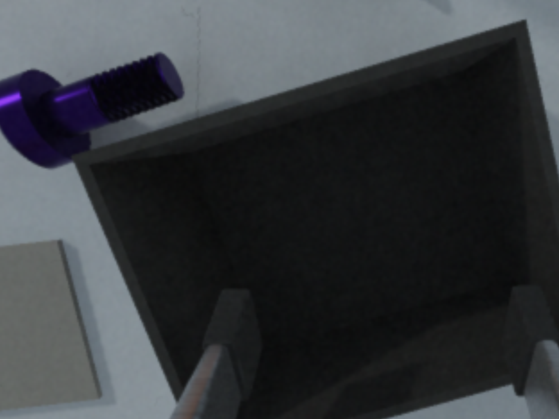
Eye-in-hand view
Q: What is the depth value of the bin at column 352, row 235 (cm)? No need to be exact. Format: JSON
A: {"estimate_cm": 18}
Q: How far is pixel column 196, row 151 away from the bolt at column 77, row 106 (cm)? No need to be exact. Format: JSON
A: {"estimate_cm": 4}
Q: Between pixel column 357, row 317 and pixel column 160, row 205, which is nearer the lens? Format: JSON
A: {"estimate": "pixel column 160, row 205"}
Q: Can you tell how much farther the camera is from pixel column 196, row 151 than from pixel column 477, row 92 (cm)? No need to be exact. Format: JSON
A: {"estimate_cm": 4}
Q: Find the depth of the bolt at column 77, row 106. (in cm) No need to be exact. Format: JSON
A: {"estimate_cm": 17}
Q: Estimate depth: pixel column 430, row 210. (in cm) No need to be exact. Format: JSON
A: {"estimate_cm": 18}
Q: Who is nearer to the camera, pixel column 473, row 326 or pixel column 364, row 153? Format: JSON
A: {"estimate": "pixel column 473, row 326"}
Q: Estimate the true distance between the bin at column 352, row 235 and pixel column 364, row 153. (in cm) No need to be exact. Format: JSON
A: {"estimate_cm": 3}
